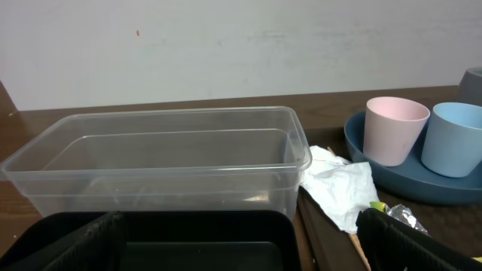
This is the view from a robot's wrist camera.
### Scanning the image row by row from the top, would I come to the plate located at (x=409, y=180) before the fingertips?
Yes.

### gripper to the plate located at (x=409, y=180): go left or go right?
Easy: right.

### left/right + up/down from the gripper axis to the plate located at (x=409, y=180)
You'd move 19.2 centimetres right and 9.7 centimetres down.

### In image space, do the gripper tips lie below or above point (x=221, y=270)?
The gripper tips appear above point (x=221, y=270) in the picture.

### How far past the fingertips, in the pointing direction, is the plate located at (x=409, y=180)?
15.8 centimetres ahead.

